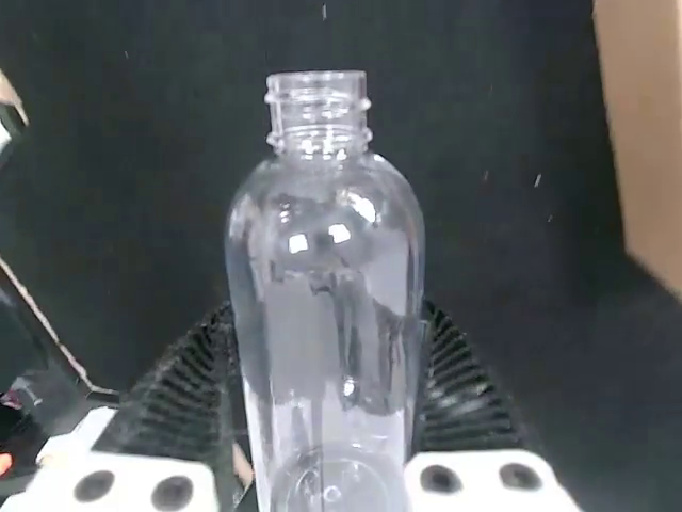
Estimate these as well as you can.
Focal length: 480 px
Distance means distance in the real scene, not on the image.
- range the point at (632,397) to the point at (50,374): 0.30 metres
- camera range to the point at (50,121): 0.19 metres
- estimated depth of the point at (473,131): 0.19 metres
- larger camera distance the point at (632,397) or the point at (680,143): the point at (632,397)
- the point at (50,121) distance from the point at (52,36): 0.03 metres
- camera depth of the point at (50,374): 0.25 metres
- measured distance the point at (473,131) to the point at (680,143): 0.07 metres
